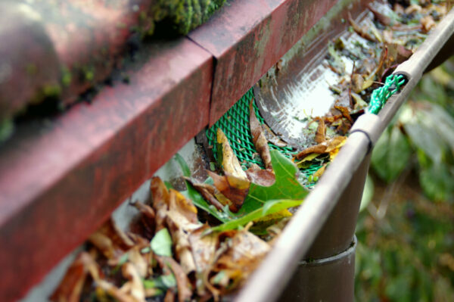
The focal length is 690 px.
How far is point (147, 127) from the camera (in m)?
0.426
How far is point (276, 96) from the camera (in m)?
0.660
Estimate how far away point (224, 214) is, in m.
0.482
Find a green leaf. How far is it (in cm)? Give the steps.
Position in the image: (256, 191)
Endpoints: (195, 204), (296, 180)
Apparent size = √((296 − 195)² + (204 − 180)²) = 104 px
Physical size ≈ 7.5 cm
Distance = focal length × physical size ÷ apparent size = 690 × 7.5 ÷ 104 = 49.8 cm
